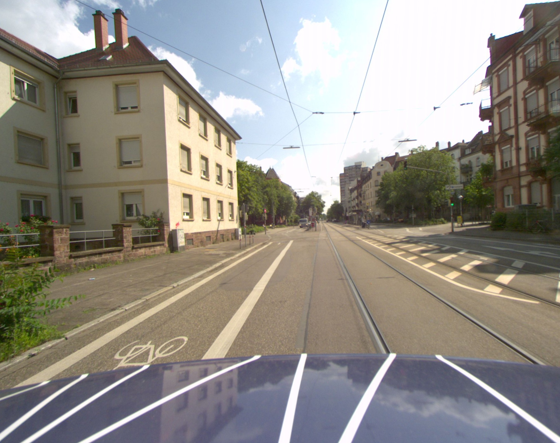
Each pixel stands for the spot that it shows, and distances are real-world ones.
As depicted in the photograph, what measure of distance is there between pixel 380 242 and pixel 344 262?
808 cm

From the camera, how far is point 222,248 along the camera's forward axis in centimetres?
1786

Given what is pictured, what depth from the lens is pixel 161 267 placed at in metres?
10.9

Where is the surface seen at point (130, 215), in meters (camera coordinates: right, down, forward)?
(-8.40, -0.34, 15.87)

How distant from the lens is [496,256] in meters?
9.08

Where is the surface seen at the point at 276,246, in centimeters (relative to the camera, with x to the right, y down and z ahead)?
(-15, 178, 1890)

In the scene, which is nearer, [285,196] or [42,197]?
[42,197]

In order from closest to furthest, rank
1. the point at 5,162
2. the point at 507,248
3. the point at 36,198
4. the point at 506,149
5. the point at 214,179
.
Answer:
the point at 507,248, the point at 5,162, the point at 36,198, the point at 214,179, the point at 506,149

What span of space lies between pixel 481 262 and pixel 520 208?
16630 mm

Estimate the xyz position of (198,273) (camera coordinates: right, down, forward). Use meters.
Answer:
(-2.85, 1.86, 9.78)

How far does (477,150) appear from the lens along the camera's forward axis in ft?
187

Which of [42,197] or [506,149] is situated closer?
[42,197]

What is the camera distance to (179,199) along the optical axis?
16.1 m

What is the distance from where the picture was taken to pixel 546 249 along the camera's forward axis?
9819mm

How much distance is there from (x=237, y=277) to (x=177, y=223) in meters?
8.69

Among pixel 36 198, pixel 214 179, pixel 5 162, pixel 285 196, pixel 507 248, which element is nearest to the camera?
pixel 507 248

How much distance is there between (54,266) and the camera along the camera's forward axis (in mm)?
8852

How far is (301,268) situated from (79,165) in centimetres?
1548

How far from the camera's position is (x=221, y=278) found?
861 centimetres

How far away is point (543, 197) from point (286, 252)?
2154 cm

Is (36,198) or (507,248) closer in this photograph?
(507,248)

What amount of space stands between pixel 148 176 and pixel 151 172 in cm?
25

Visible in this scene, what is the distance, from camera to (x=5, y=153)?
13.3m
